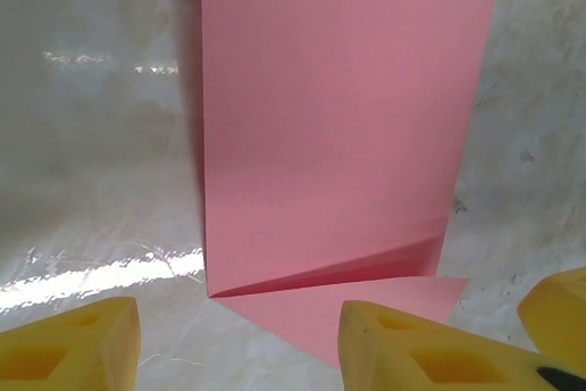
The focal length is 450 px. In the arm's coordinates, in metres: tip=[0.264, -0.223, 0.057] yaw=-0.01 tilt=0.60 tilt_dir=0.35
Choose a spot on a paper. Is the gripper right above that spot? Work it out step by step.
Paper: pixel (341, 63)
Spot straight below the gripper: (159, 243)
Error right in the picture ≈ 0.045 m
Error up in the picture ≈ 0.050 m
Picture right, in the arm's axes = (cos(yaw), sin(yaw)) = (cos(-0.01), sin(-0.01)) = (1.000, -0.010)
Picture up, in the arm's axes = (-sin(yaw), cos(yaw)) = (0.010, 1.000)
Move = error right * picture right + error up * picture up = 0.045 * (1.000, -0.010) + 0.050 * (0.010, 1.000) = (0.045, 0.050) m
Target = tip + move = (0.264, -0.223) + (0.045, 0.050) = (0.309, -0.173) m
Distance to move = sqrt(0.045^2 + 0.050^2) = 0.067 m
Lined up (within 0.02 m)? 0.067 >= 0.02, so no
